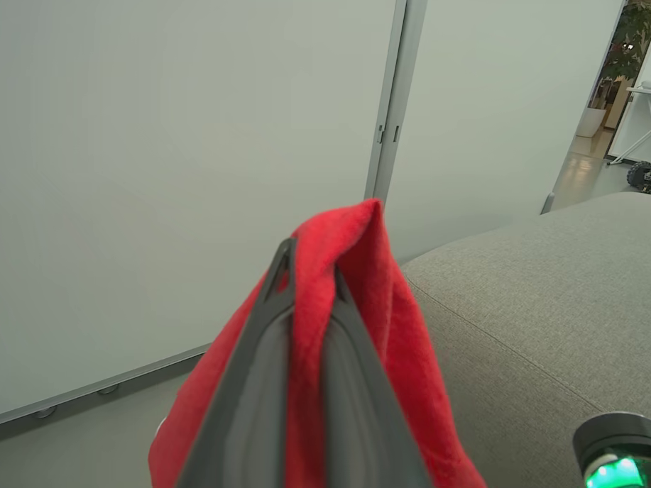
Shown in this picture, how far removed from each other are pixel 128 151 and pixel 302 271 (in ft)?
1.515

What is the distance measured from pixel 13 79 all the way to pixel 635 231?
3.382 ft

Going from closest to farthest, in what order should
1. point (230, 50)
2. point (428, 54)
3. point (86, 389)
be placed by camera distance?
point (230, 50)
point (86, 389)
point (428, 54)

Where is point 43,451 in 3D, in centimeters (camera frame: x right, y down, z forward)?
(-45.3, 33.8, 51.2)

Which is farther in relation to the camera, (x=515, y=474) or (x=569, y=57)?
(x=569, y=57)

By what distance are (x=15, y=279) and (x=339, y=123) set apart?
22.37 inches

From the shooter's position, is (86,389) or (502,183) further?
(502,183)

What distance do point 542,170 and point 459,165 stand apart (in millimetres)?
534

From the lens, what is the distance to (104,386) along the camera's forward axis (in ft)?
1.898

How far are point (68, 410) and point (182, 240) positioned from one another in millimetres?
385

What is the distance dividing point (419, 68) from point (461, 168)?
0.338 metres

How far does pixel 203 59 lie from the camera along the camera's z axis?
1.473 feet

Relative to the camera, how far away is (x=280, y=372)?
0.227ft

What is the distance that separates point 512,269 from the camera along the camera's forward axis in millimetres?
520

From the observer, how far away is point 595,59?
1.167m

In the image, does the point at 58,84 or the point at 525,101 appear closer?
the point at 58,84

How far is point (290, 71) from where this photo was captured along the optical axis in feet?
1.766

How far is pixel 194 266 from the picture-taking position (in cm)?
58.4

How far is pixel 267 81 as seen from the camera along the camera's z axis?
1.706ft

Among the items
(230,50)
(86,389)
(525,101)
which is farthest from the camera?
(525,101)

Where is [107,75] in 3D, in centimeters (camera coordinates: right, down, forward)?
(-26.5, -20.6, 38.7)

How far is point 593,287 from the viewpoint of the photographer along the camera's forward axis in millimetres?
489

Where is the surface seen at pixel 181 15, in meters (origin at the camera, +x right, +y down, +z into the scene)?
(-0.182, -0.292, 0.408)
